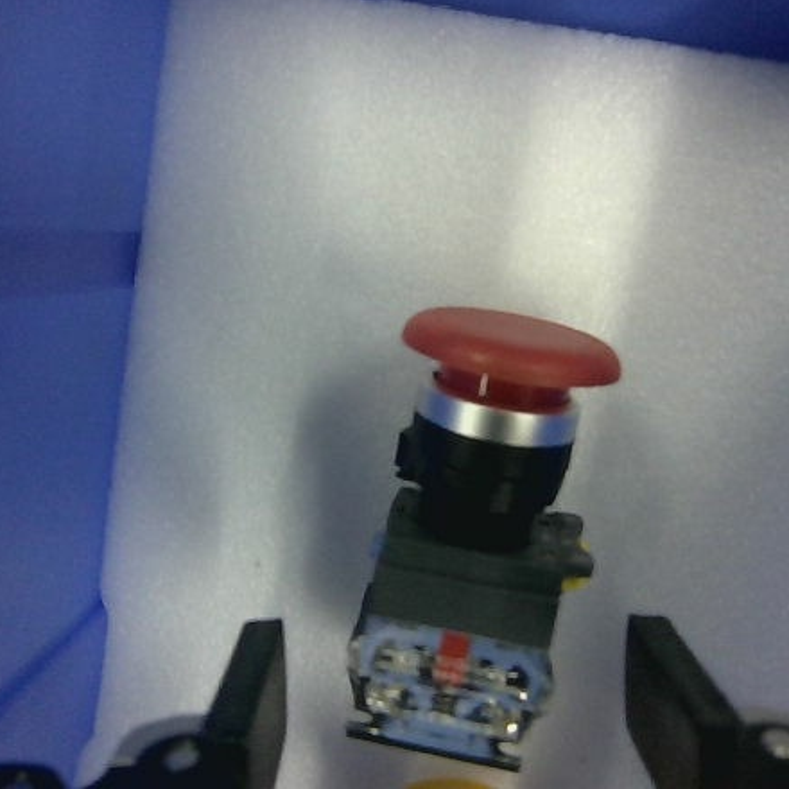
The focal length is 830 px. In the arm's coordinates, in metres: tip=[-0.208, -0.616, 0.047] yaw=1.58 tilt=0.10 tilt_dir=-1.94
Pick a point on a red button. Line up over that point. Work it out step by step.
Red button: pixel (508, 467)
Where the gripper would land: (454, 660)
Offset right in the image: about 0.009 m
Offset up in the image: about 0.042 m
Image right, in the arm's axes = (cos(yaw), sin(yaw)) = (cos(1.58), sin(1.58)) = (-0.009, 1.000)
Image up, in the arm's axes = (-sin(yaw), cos(yaw)) = (-1.000, -0.009)
Move = offset right * image right + offset up * image up = 0.009 * (-0.009, 1.000) + 0.042 * (-1.000, -0.009) = (-0.042, 0.009) m
New position = tip + move = (-0.208, -0.616) + (-0.042, 0.009) = (-0.250, -0.607) m
Distance to move = sqrt((-0.042)^2 + 0.009^2) = 0.043 m
Lined up before moving (within 0.02 m)? 0.043 >= 0.02, so no
